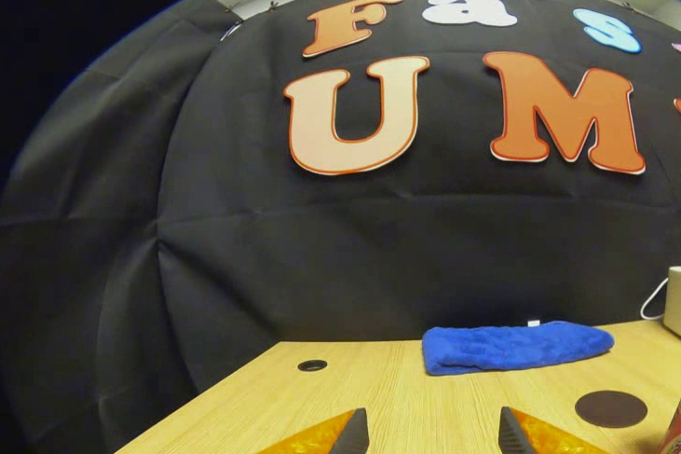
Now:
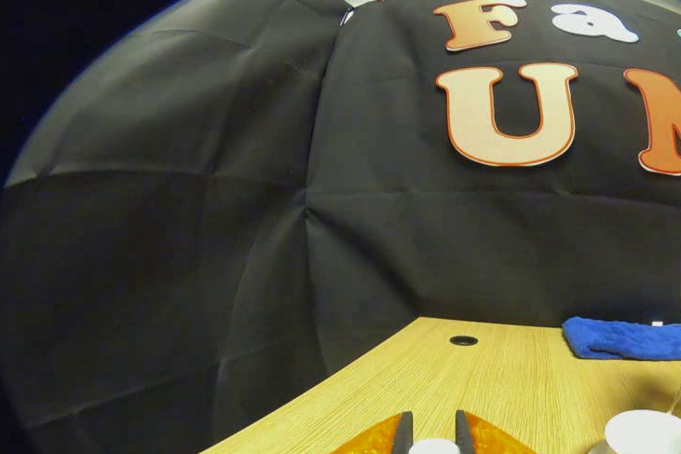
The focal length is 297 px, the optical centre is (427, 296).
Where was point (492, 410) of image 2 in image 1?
hidden
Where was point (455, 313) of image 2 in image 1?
[314, 335]
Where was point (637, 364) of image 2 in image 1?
[499, 376]
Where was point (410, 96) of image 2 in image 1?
[259, 110]
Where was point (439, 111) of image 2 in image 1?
[283, 122]
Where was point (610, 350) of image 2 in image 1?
[465, 363]
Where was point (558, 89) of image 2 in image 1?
[404, 83]
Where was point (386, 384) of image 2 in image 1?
[218, 419]
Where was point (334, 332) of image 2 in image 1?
[203, 364]
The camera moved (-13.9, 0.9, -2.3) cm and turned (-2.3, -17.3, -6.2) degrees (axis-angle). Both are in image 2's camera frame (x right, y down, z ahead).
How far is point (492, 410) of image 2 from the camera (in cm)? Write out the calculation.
In image 1: hidden, so can't triangulate
Depth by eye ≈ 33.1 cm
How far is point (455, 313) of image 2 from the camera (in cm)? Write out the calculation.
In image 1: (314, 335)
Lens distortion: too large to triangulate
Depth by eye ≈ 70.4 cm
